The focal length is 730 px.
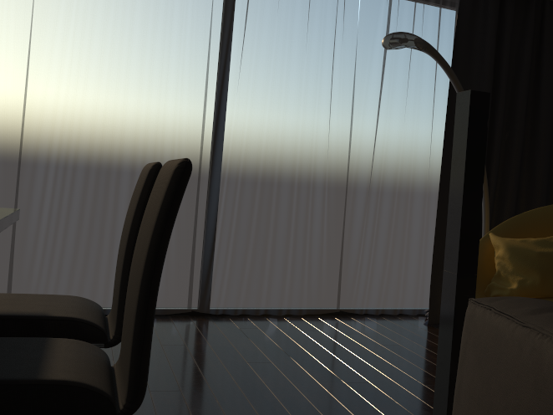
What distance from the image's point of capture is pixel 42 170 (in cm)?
471

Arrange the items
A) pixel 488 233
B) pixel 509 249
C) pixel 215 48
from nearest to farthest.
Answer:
pixel 509 249
pixel 488 233
pixel 215 48

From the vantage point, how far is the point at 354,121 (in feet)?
17.7

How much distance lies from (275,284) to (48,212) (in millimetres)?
1573

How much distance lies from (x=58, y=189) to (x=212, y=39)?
139 cm

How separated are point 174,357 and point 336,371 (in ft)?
2.75

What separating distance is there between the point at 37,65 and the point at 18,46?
6.0 inches

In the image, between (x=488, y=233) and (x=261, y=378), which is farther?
(x=488, y=233)

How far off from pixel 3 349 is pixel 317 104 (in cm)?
376

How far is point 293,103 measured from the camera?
5227mm

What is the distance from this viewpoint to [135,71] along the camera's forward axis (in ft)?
15.9

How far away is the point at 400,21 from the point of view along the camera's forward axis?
218 inches

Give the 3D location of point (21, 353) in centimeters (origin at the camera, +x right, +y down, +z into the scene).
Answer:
(-58, 33, 179)

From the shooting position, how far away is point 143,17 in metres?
4.83

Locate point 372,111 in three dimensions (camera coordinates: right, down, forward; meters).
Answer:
(0.72, -0.71, 5.42)

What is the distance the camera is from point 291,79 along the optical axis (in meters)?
5.25

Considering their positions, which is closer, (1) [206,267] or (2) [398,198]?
(1) [206,267]

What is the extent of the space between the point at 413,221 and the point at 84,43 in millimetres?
2674

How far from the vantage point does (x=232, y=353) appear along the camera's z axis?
4075 mm

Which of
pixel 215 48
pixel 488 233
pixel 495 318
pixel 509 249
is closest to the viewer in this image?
pixel 495 318

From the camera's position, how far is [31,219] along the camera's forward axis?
473 centimetres

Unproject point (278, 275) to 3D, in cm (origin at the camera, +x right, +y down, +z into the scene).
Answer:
(2, 48, 527)

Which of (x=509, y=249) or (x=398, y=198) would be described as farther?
(x=398, y=198)
